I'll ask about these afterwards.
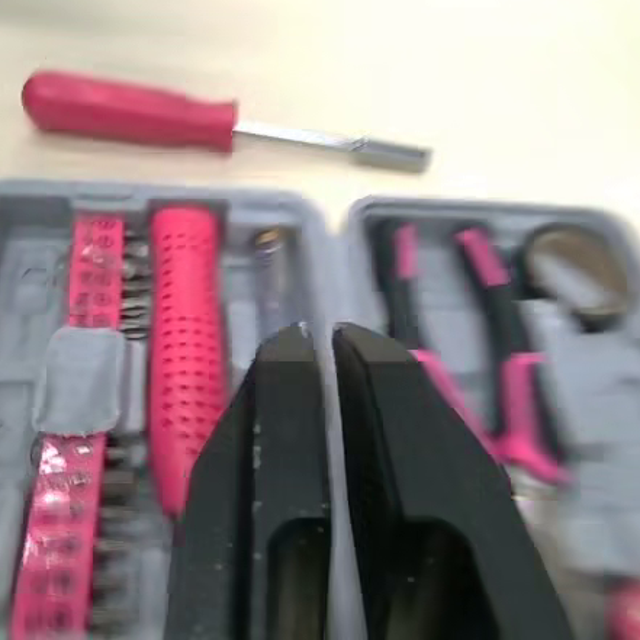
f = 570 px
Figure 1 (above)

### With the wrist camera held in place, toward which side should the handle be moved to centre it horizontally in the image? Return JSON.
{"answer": "right"}

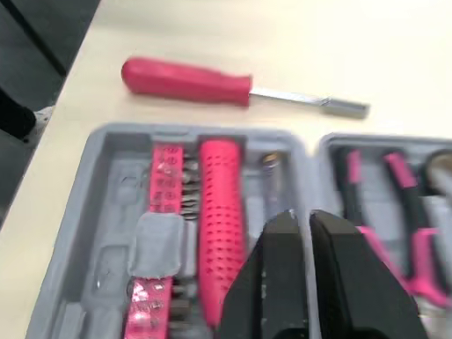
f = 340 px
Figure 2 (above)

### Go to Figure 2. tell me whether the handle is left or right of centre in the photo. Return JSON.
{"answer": "left"}

